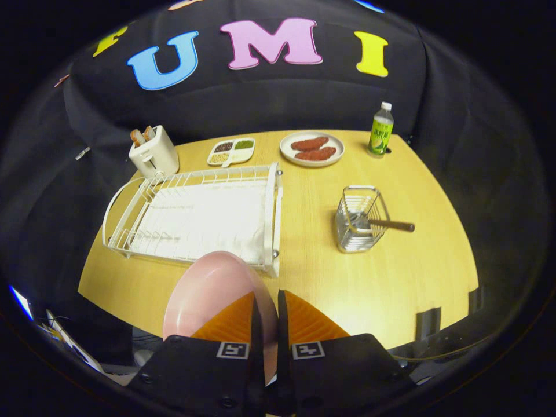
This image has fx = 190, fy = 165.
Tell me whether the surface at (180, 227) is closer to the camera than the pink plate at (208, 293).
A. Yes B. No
B. No
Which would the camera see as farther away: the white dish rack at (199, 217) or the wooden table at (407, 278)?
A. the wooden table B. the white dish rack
B. the white dish rack
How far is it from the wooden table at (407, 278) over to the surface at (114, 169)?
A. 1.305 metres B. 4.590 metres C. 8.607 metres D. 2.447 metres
A. 1.305 metres
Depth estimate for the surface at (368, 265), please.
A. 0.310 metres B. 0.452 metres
A. 0.310 metres
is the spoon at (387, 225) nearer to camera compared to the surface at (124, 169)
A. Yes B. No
A. Yes
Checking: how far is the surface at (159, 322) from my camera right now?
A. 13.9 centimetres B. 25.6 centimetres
B. 25.6 centimetres
